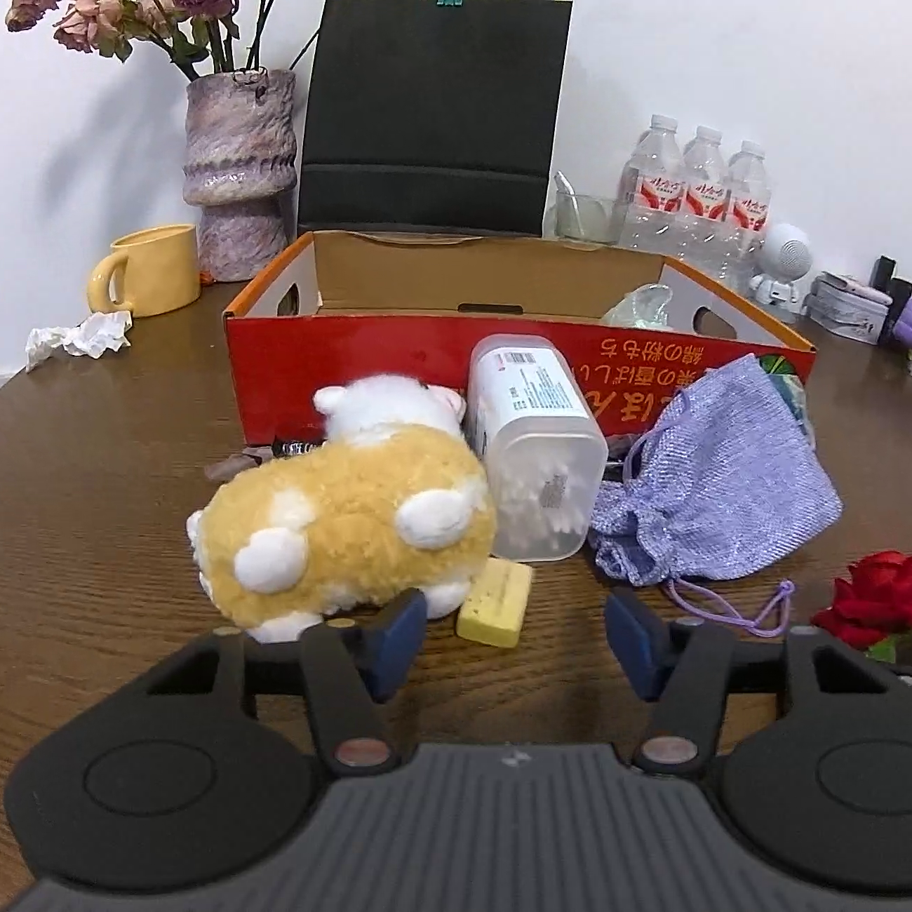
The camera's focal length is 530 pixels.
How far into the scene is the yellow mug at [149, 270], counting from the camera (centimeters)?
37.9 centimeters
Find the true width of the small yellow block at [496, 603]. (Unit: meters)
0.020 meters
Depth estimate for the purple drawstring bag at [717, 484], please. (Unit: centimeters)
23.5 centimeters
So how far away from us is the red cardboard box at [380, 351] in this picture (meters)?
0.238 meters
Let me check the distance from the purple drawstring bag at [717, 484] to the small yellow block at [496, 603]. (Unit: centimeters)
12.3 centimeters
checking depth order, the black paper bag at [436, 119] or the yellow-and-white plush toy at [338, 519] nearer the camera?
The yellow-and-white plush toy
